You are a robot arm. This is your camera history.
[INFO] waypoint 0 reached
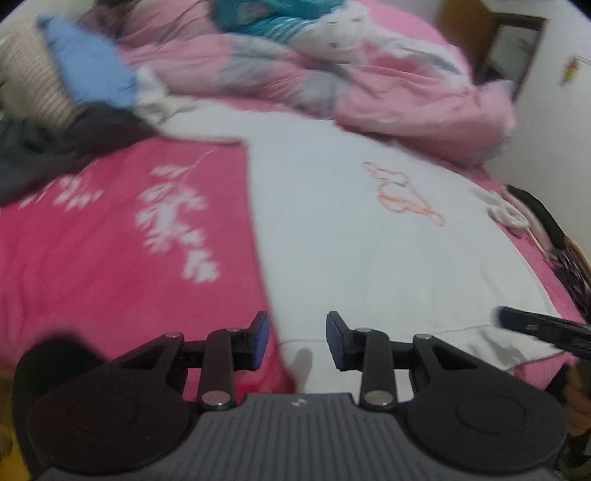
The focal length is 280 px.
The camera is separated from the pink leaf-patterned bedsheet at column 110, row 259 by 19 cm.
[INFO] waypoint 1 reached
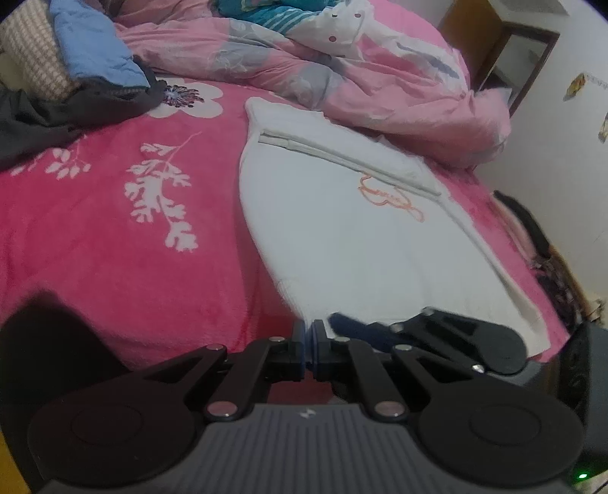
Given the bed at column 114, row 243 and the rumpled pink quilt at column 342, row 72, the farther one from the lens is the rumpled pink quilt.
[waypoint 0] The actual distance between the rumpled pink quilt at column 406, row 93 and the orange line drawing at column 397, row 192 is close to 44 cm.
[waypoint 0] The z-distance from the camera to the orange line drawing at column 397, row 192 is 46 cm.
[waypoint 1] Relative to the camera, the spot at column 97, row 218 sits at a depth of 20 cm.
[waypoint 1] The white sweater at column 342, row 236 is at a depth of 33 cm.
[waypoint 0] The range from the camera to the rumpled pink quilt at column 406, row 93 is 67 cm.
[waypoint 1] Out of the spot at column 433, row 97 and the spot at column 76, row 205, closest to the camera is the spot at column 76, row 205.
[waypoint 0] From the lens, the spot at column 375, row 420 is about 5 cm away.
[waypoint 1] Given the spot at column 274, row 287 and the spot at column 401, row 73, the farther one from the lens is the spot at column 401, row 73.
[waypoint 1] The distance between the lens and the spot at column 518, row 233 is 71 cm.
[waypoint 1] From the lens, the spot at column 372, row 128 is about 66 cm away.
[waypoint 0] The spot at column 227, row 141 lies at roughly 41 cm from the camera.
